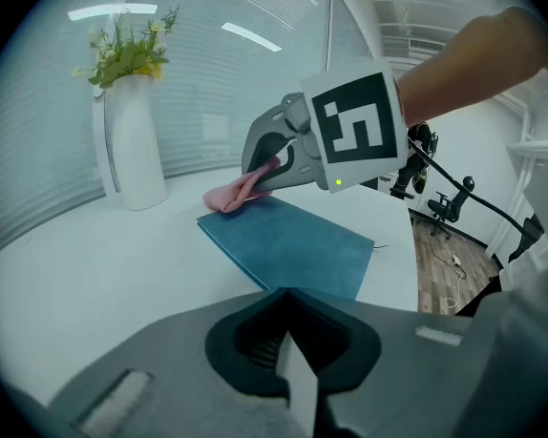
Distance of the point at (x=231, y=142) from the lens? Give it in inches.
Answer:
20.3 inches
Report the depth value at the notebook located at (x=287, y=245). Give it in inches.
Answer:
7.0 inches
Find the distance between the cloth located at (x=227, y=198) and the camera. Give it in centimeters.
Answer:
18.5 centimeters
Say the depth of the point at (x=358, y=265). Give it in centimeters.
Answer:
15.2 centimeters
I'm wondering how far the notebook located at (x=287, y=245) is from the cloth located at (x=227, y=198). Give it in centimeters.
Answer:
10.0 centimeters
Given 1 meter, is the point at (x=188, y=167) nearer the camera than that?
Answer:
Yep
